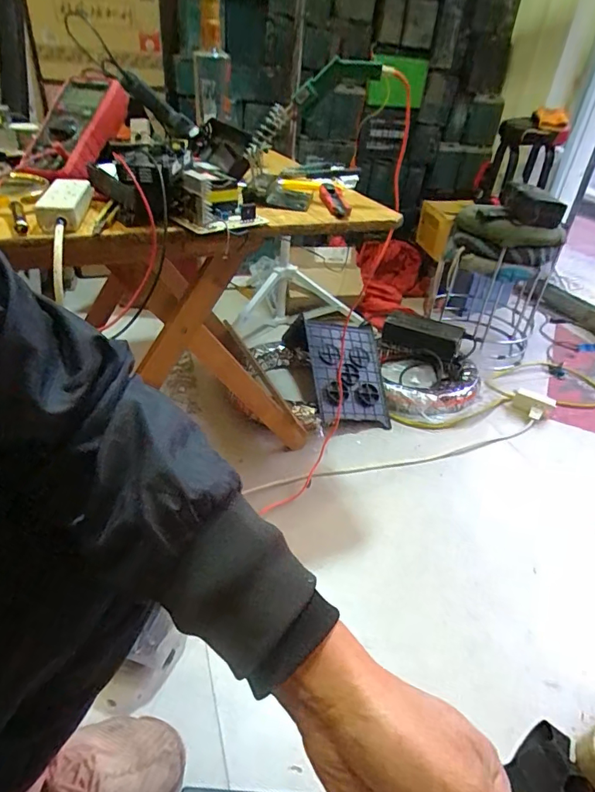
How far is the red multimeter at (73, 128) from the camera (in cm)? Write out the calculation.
Endpoints: (109, 78), (49, 181)
Actual size: about 17.1 cm
Size in the image = sqrt((109 - 49)^2 + (181 - 78)^2) = 119 px
Focal length: about 460 px
Distance from the camera = focal length * actual size / size in the image = 460 * 17.1 / 119 = 66.1 cm
